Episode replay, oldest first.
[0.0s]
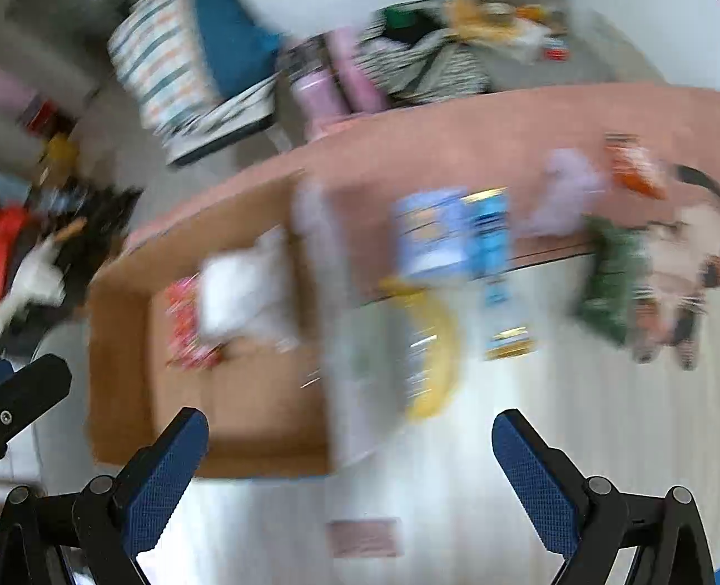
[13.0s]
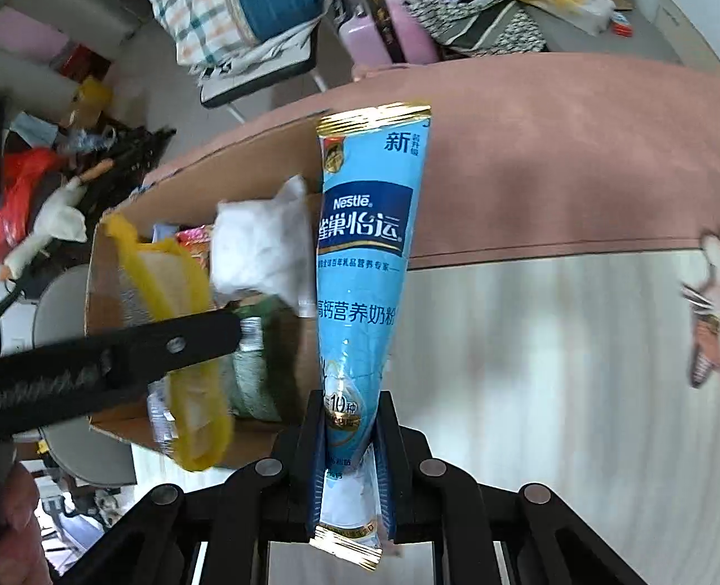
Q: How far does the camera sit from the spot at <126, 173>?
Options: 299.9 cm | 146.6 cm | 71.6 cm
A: 146.6 cm
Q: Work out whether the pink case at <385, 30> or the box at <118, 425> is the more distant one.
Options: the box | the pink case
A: the pink case
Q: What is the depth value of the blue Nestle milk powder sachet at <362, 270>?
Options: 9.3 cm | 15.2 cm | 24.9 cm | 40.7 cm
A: 9.3 cm
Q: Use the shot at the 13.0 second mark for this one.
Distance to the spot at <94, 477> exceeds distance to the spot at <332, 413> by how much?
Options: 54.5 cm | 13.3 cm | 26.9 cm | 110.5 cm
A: 26.9 cm
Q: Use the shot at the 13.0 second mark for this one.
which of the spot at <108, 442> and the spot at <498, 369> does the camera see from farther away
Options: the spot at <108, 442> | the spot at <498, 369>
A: the spot at <108, 442>
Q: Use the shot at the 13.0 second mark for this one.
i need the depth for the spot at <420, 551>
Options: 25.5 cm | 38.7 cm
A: 25.5 cm
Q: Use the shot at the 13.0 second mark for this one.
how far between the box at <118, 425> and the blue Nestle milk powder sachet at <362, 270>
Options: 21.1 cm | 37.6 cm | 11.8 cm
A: 37.6 cm
